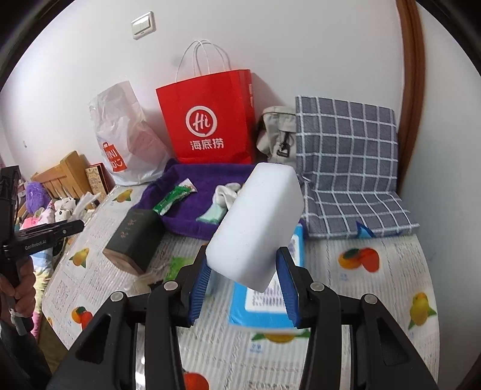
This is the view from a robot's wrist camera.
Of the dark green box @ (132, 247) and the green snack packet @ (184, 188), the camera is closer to the dark green box.
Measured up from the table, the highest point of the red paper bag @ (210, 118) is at 258 millimeters.
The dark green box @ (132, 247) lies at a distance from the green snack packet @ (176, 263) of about 85 millimeters.
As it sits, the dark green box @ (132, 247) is 62 millimeters tall.
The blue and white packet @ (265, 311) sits 184 millimeters from the camera.
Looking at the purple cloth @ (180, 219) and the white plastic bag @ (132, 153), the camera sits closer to the purple cloth.
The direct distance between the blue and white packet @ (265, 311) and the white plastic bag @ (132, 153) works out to 486 millimeters.
